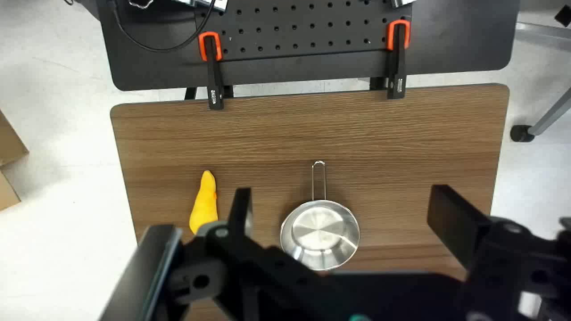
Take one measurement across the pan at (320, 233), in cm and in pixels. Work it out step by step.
Actual size ≈ 12.0 cm
Opposite edges: (298, 205), (360, 237)
Size in pixels = √((360 − 298)² + (237 − 205)²) = 70 px
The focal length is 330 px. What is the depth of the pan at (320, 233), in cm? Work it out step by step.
Depth = focal length × actual size / size in pixels = 330 × 12.0 / 70 = 56.6 cm
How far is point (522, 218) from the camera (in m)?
1.340
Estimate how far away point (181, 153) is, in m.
0.545
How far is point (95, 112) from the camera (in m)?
1.231
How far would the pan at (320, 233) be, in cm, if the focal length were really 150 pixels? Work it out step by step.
Depth = focal length × actual size / size in pixels = 150 × 12.0 / 70 = 25.7 cm
